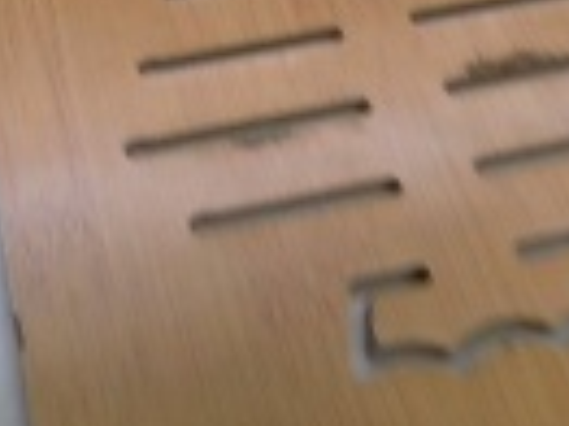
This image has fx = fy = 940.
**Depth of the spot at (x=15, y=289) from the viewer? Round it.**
~14 cm

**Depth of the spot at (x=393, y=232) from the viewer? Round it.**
~16 cm

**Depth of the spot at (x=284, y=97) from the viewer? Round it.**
~16 cm

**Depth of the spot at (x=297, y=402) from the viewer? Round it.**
~14 cm

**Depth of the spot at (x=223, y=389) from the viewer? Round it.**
~14 cm

